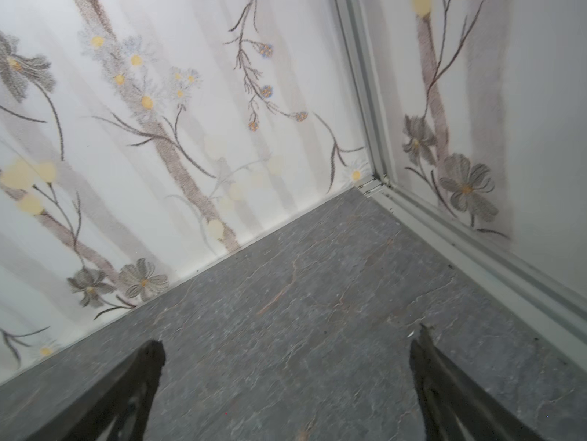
Find the depth of the point at <252, 253>. In cm, please. Number only.
52.1

Find the depth of the point at <489, 122>. In cm, please. Number only.
29.8

Find the depth of the point at <444, 287>. In cm, please. Number only.
31.9

Find the depth of the point at <354, 298>. In cm, please. Number only.
35.5

Find the depth of the point at <16, 71>. In cm, please. Number only.
35.9

Find the depth of the point at <123, 68>. In cm, please. Number only.
39.5

